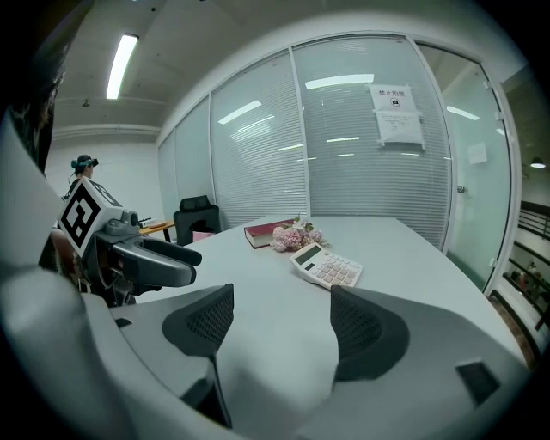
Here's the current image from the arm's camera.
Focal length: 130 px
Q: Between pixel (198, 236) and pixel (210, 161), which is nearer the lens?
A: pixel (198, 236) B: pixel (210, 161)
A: A: pixel (198, 236)
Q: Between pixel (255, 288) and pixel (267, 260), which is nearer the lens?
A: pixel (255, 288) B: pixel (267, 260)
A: A: pixel (255, 288)
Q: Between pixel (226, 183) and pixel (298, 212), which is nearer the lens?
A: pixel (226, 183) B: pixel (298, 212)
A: B: pixel (298, 212)
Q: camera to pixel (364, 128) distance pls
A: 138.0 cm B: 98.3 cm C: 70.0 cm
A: C: 70.0 cm
